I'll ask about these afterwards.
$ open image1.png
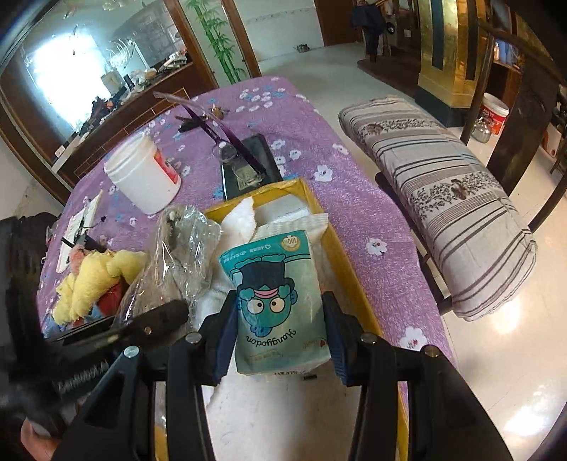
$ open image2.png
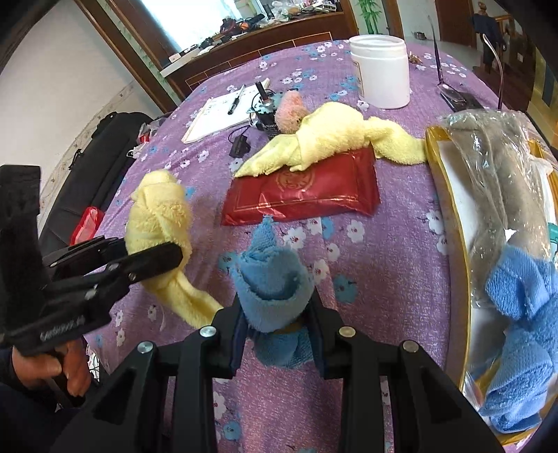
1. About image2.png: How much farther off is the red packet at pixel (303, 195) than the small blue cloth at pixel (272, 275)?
Approximately 102 millimeters.
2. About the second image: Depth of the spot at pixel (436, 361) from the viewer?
Approximately 103 millimeters.
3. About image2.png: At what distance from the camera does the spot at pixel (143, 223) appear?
Approximately 119 millimeters.
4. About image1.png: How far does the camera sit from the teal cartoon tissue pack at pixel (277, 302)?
Approximately 104 millimeters.
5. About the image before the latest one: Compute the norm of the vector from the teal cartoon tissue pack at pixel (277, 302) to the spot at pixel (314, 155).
Approximately 201 millimeters.
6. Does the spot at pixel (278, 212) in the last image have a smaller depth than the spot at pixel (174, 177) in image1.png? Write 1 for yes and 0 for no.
1
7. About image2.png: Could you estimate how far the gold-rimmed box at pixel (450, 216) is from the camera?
Approximately 126 millimeters.
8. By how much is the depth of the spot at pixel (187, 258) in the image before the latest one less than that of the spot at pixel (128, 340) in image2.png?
67 millimeters.
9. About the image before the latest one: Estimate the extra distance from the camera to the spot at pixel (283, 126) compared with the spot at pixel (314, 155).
Approximately 61 millimeters.
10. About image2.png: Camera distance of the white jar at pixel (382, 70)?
Approximately 189 millimeters.
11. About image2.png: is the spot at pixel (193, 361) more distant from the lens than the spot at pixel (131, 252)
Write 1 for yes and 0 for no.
0
